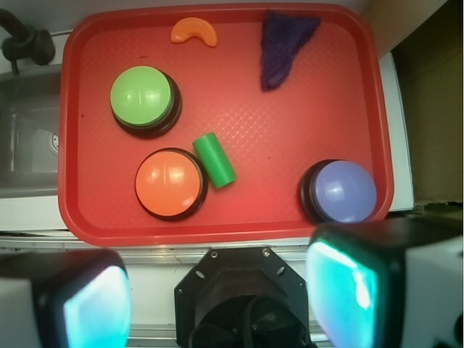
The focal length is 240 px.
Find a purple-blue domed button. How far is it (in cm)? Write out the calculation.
Location: (341, 191)
Endpoints: (301, 191), (375, 191)
Span in pixels = 375 - 301 = 74 px
Real span ~ 8.1 cm
Depth = focal length * real span / span in pixels = 240 * 8.1 / 74 = 26.3 cm
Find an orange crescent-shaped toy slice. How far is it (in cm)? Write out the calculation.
Location: (193, 31)
Endpoints: (172, 29), (215, 33)
Span in pixels = sqrt((215 - 172)**2 + (33 - 29)**2) = 43 px
Real span ~ 5.7 cm
Depth = focal length * real span / span in pixels = 240 * 5.7 / 43 = 31.8 cm
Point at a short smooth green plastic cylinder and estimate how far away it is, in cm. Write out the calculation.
Location: (216, 159)
Endpoints: (202, 136), (227, 185)
Span in pixels = sqrt((227 - 202)**2 + (185 - 136)**2) = 55 px
Real span ~ 6.2 cm
Depth = focal length * real span / span in pixels = 240 * 6.2 / 55 = 27.1 cm
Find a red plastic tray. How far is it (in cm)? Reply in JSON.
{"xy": [349, 109], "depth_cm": 30.8}
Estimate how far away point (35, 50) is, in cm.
28.9
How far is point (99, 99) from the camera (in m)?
0.308
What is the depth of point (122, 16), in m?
0.302
